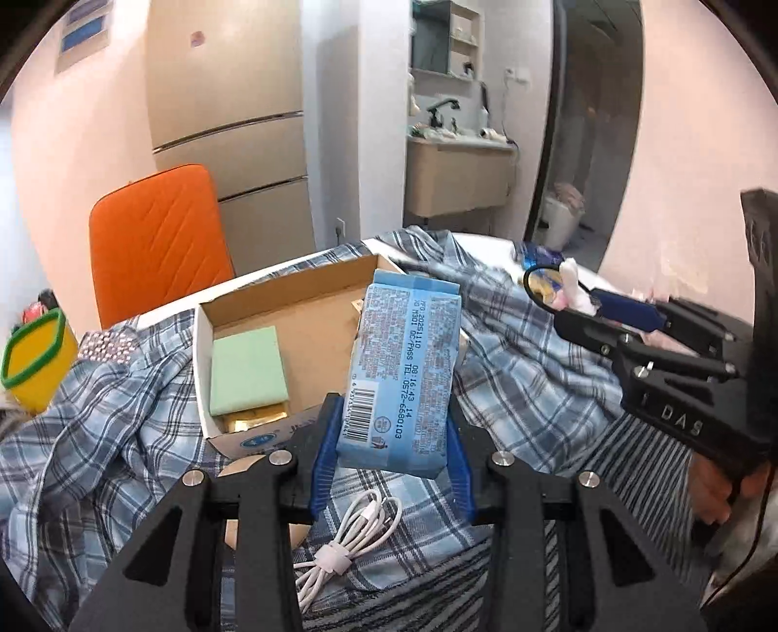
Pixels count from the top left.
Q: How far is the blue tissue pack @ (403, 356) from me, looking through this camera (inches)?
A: around 4.2 in
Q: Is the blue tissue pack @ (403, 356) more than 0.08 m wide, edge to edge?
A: no
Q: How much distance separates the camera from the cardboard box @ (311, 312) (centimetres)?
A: around 35.1 cm
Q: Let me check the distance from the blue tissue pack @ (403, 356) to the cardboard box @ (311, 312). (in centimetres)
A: around 26.5 cm
